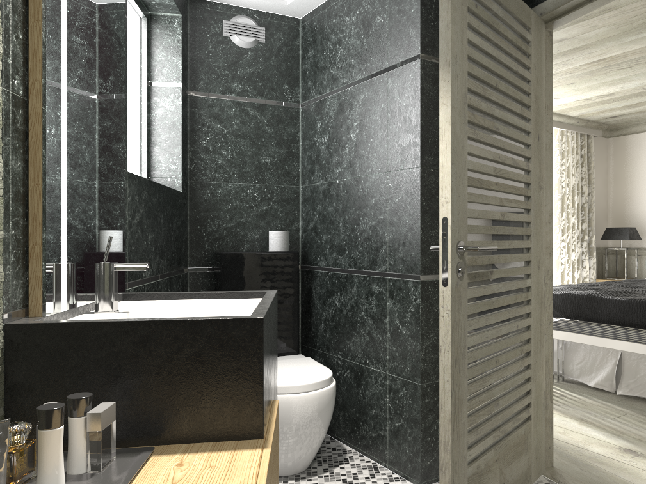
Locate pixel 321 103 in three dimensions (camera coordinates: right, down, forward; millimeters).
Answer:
(-8, -905, 3700)

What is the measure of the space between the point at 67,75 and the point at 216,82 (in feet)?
6.84

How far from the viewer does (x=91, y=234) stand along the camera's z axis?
6.40 ft

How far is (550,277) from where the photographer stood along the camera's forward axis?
9.62ft

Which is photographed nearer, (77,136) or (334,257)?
(77,136)

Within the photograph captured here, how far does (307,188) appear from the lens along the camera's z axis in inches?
152

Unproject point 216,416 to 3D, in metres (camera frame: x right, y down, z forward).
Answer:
(-0.27, 0.46, 1.52)

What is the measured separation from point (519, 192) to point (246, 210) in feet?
6.23

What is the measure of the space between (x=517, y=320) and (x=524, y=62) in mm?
1277

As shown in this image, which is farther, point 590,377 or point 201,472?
point 590,377

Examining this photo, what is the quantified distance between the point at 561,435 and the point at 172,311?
2.56 m

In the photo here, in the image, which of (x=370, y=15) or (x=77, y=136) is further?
(x=370, y=15)

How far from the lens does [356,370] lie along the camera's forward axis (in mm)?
3320

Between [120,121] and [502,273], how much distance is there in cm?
169

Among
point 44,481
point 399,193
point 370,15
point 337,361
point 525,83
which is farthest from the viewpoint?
point 337,361

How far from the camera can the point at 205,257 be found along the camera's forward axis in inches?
148

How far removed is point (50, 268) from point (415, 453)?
6.43 ft

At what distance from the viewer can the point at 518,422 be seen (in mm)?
2608

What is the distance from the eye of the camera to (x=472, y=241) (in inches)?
87.5

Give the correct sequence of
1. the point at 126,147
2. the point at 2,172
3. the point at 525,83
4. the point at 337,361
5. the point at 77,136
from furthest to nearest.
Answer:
the point at 337,361, the point at 525,83, the point at 126,147, the point at 77,136, the point at 2,172

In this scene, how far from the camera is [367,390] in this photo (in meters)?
3.22

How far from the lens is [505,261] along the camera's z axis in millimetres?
2479

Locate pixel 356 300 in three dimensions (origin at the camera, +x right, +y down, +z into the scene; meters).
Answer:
(0.20, 0.34, 3.32)
